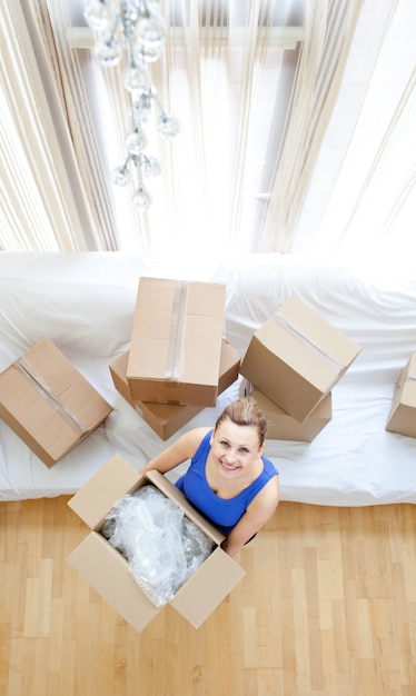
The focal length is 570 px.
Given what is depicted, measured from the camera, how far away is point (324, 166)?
180 cm

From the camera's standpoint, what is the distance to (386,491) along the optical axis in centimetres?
207

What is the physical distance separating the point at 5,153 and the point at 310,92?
91 cm

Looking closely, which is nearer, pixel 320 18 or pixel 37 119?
pixel 320 18

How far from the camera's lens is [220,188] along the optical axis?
1933 mm

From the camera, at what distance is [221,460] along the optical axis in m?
1.39

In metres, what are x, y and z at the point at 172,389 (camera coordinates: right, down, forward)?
(-0.10, 0.12, 1.69)

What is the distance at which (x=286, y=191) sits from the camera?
189 cm

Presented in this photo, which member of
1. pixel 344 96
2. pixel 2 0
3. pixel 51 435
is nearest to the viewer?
pixel 2 0

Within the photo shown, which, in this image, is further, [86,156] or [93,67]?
[86,156]

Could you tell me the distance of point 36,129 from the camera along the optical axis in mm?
1625

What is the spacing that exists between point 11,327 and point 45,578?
959 millimetres

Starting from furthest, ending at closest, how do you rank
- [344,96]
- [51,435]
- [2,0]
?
[51,435], [344,96], [2,0]

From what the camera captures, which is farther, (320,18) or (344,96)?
(344,96)

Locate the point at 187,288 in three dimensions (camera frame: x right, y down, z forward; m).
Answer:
(-0.06, -0.18, 1.70)

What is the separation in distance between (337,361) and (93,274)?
3.11ft

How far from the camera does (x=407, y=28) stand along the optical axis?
4.49 feet

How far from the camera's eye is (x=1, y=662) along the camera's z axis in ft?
6.82

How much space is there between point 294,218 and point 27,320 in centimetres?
104

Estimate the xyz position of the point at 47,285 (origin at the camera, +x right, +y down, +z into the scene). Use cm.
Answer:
(-59, -23, 208)

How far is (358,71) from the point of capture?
1.48 meters

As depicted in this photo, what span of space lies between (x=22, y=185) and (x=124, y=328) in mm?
609

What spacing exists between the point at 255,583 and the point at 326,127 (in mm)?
1637
